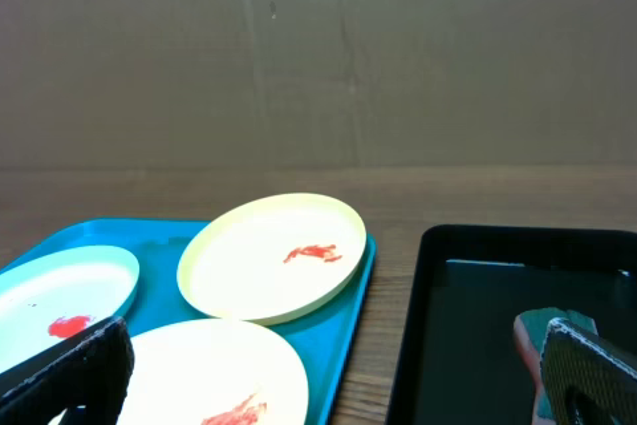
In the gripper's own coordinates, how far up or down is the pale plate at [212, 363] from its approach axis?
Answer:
7.4 inches down.
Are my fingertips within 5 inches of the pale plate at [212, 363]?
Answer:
No.
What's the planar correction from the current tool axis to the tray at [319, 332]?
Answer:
0.5 inches left and 7.1 inches down.
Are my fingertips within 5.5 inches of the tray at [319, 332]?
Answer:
No.
